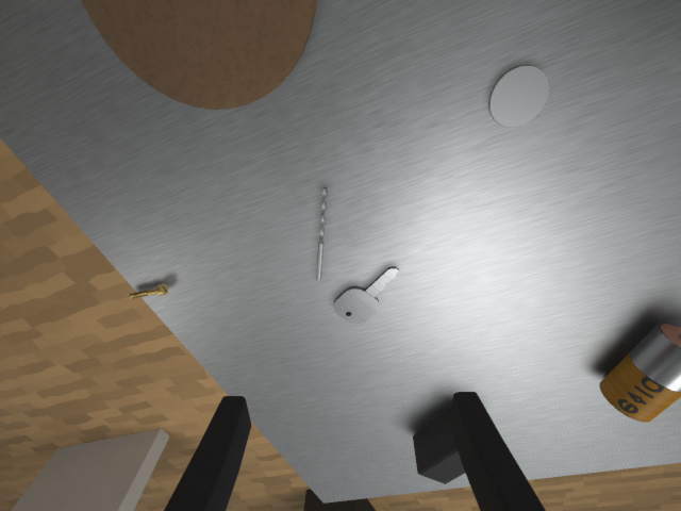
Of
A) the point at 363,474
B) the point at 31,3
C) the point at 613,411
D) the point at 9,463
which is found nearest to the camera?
the point at 31,3

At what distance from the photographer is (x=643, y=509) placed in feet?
5.387

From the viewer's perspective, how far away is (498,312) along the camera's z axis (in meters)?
0.217

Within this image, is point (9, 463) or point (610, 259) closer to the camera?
point (610, 259)

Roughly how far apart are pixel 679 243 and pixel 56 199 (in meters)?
0.356

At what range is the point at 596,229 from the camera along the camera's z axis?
0.182 m

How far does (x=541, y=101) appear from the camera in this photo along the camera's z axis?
5.82 inches

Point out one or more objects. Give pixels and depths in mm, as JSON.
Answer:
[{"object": "bolt", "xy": [160, 290], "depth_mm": 212}, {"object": "coin", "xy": [518, 96], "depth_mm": 147}, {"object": "battery", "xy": [647, 375], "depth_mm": 207}, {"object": "key", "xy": [362, 299], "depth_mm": 213}, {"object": "block", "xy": [437, 451], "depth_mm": 264}]

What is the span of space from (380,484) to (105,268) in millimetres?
1012

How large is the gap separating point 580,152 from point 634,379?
0.160m

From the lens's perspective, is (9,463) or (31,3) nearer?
(31,3)

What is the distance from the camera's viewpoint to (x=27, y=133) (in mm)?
169

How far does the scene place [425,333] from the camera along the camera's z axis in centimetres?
23.1

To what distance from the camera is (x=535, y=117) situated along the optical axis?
0.503ft

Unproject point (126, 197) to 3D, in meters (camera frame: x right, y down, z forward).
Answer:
(-0.122, -0.033, 0.186)

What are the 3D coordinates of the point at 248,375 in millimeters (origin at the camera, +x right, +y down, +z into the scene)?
(-75, 97, 265)

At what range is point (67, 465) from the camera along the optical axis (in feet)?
4.837

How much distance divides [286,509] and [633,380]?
2.182 metres
